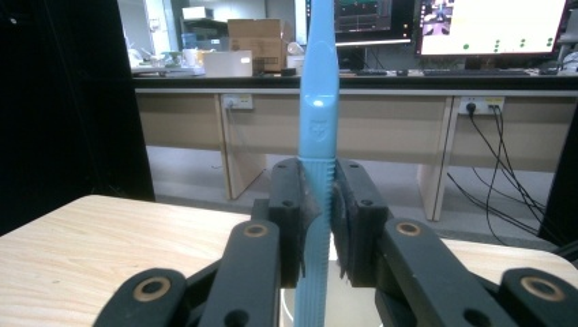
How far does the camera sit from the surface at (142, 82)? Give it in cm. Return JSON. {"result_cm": 125.6}
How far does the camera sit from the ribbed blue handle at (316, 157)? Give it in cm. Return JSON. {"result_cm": 9.6}
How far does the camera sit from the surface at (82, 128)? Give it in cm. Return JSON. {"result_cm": 120.4}
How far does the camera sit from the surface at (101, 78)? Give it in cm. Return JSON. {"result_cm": 123.8}
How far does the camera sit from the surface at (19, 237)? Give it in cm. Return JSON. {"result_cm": 45.7}
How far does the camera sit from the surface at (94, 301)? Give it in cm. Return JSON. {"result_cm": 33.3}
